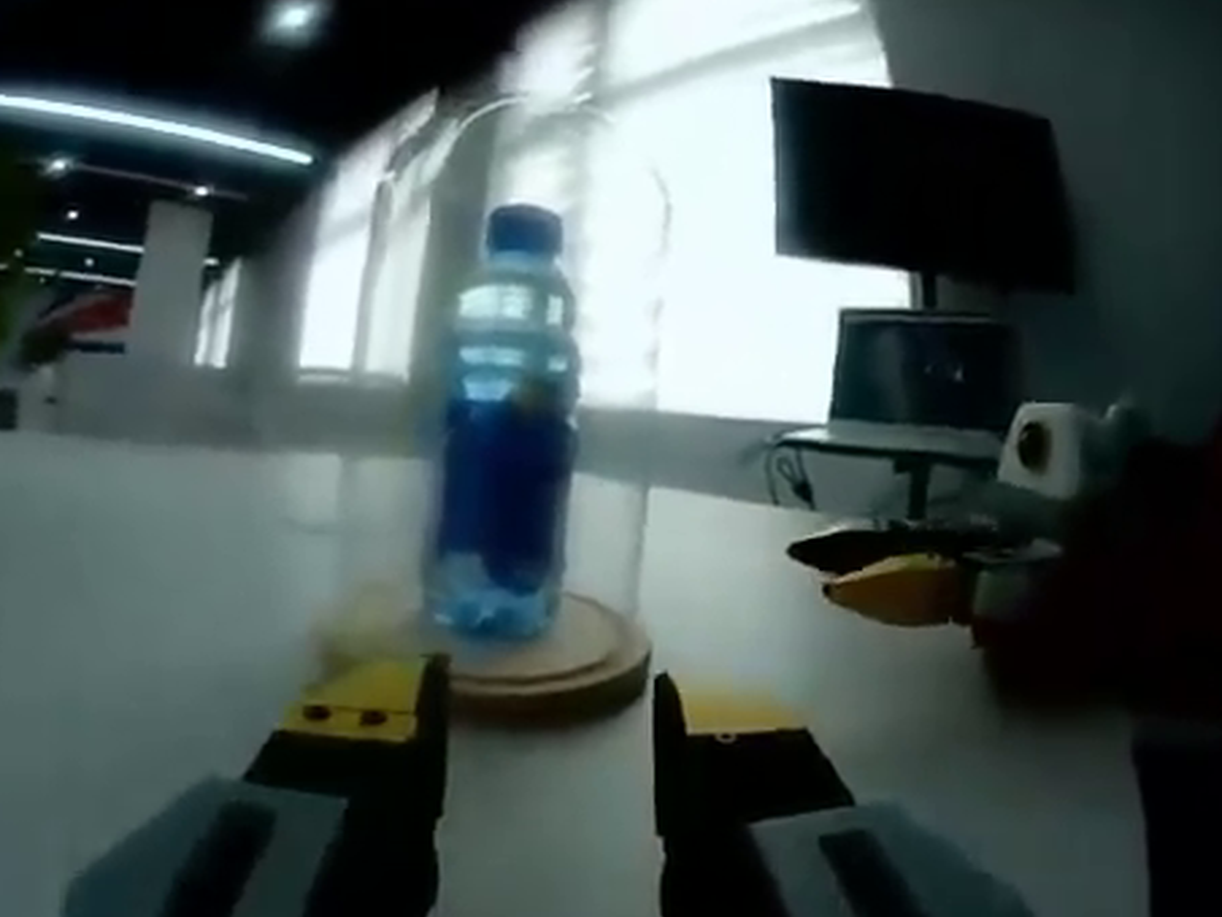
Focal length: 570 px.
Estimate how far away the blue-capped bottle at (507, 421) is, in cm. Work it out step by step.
True span ≈ 5.9 cm
Endpoints: (447, 415), (573, 429)
Apparent span = √((573 − 447)² + (429 − 415)²) = 127 px
Distance = focal length × true span ÷ apparent span = 570 × 5.9 ÷ 127 = 26.5 cm
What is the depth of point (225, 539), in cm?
41.5
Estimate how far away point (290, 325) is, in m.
4.187
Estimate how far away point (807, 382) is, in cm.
137.2
